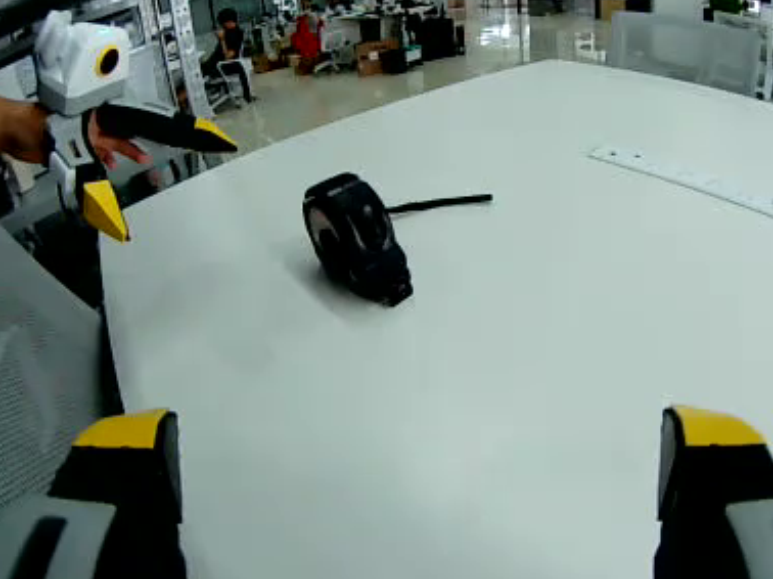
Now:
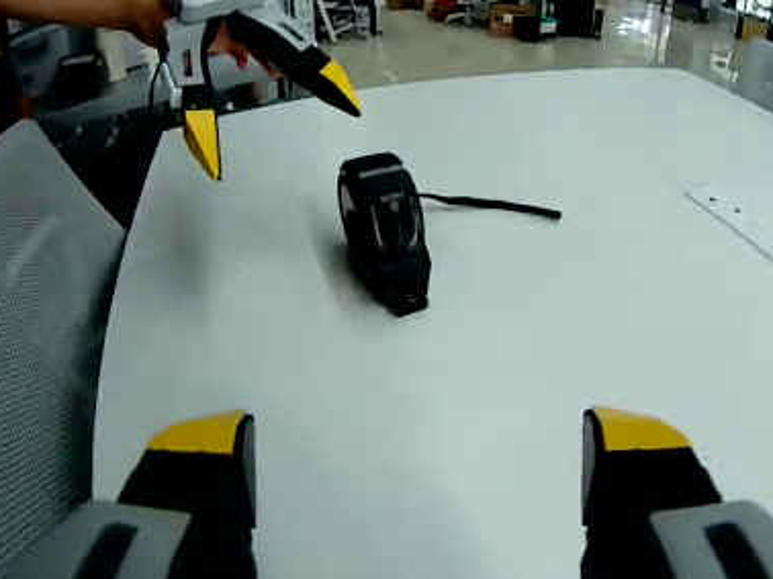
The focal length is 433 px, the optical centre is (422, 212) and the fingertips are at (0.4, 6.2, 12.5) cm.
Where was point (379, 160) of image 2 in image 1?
[340, 179]
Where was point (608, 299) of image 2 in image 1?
[557, 247]
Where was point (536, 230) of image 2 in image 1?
[478, 214]
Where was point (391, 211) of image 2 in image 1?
[366, 215]
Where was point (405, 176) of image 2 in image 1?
[366, 187]
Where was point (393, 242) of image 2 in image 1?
[372, 242]
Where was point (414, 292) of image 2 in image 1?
[400, 281]
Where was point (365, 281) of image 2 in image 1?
[350, 285]
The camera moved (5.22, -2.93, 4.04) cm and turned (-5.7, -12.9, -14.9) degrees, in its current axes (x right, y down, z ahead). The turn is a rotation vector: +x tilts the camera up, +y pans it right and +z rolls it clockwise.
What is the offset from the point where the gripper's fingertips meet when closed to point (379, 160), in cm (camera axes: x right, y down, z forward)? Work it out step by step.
In image 1: (340, 179)
Lens distortion: small
With the camera's turn undone = (340, 179) rotated by (5.7, 12.9, 14.9) degrees = (454, 129)
Parallax in x = 454 - 379 = 75 px
Pixels from centre = 454 - 422 = 32 px
Depth = (focal length * move right - pixels from centre * move ahead) / parallax = (433 * 5.22 - 32 * 4.04) / 75 = (2260.26 - 129.28) / 75 = 2130.98 / 75 = 28.4 cm
Right of the camera = (x - centre x) * depth / focal length = (379 - 422) * 28.4 / 433 = -2.8 cm
Down from the camera = (y - centre y) * depth / focal length = (160 - 212) * 28.4 / 433 = -3.4 cm
Offset = (right, down, depth) - fingertips = (-2.8, -3.4, 28.4) - (0.4, 6.2, 12.5) = (-3.2, -9.6, 15.9) cm
Between the fingers? no
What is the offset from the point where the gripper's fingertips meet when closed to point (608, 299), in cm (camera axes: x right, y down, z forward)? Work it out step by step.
In image 1: (557, 247)
Lens distortion: too large to triangulate
Estimated depth ≈ 29.9 cm
Right of the camera ≈ 13.9 cm
Down from the camera ≈ 6.6 cm
Offset = (right, down, depth) - fingertips = (13.9, 6.6, 29.9) - (0.4, 6.2, 12.5) = (13.5, 0.4, 17.4) cm
Between the fingers? no
